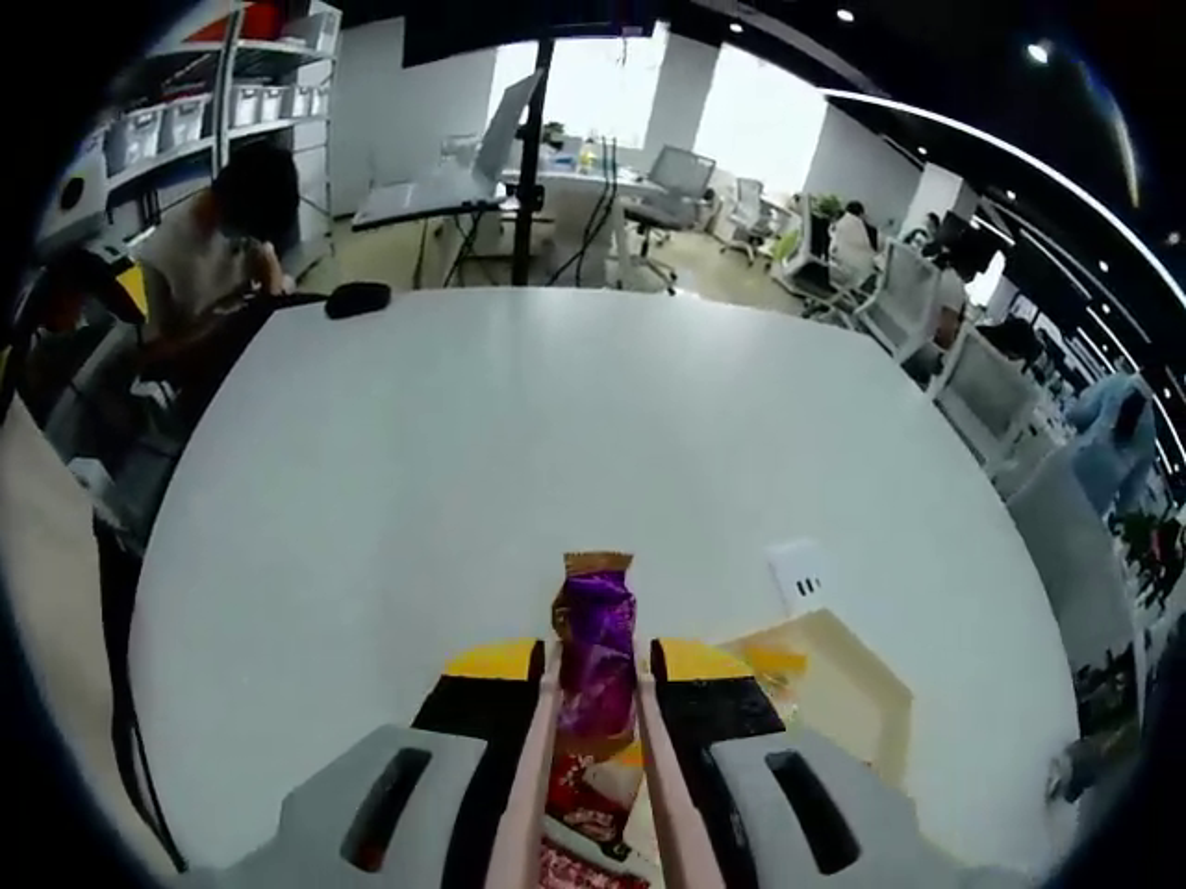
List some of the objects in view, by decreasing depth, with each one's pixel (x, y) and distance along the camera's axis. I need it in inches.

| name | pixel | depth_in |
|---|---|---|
| gray office chair | [751, 223] | 129.9 |
| gray office chair | [682, 175] | 82.9 |
| gray office chair | [805, 275] | 71.3 |
| gray office chair | [901, 315] | 54.6 |
| beige tray | [845, 691] | 8.0 |

